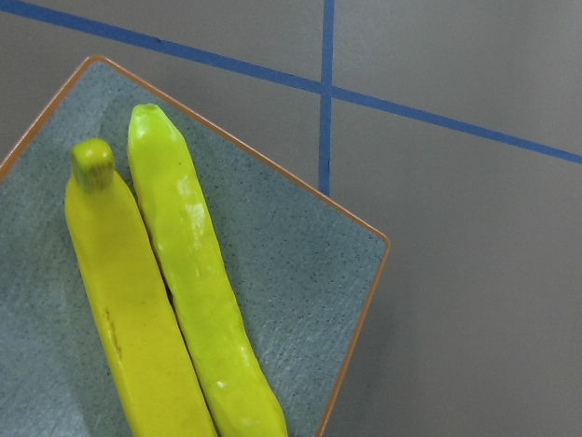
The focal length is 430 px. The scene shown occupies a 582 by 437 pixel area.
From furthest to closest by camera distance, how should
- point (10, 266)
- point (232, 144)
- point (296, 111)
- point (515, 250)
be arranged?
point (515, 250) → point (296, 111) → point (232, 144) → point (10, 266)

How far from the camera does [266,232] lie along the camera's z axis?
0.27 m

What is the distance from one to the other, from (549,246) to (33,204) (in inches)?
18.19

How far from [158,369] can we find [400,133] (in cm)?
27.9

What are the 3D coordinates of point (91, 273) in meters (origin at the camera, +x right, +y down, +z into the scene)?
(-0.095, 0.026, 0.207)

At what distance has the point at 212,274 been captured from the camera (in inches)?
9.12

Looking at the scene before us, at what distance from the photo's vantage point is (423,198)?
38.5 cm

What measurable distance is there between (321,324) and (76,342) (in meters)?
0.14

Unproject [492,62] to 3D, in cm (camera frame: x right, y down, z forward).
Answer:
(21.1, -16.3, 45.2)

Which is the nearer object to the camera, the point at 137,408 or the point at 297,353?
the point at 137,408

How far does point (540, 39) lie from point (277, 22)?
0.33 metres

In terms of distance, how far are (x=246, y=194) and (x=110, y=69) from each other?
9.8 centimetres

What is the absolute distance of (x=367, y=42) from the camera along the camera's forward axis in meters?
0.38

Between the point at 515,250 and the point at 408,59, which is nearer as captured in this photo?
the point at 408,59

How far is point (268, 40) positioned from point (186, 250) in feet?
0.65

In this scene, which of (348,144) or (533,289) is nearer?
(348,144)

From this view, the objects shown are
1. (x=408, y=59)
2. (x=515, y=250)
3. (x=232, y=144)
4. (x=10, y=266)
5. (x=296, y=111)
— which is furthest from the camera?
(x=515, y=250)

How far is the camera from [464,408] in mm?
372

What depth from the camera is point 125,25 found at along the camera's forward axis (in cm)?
29.4

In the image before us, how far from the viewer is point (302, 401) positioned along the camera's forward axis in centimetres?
25.4

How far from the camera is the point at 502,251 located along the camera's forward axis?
418 mm

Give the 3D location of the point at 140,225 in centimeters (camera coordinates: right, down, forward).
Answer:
(-7.5, 0.3, 21.6)

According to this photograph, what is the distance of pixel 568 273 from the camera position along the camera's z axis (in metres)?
0.46
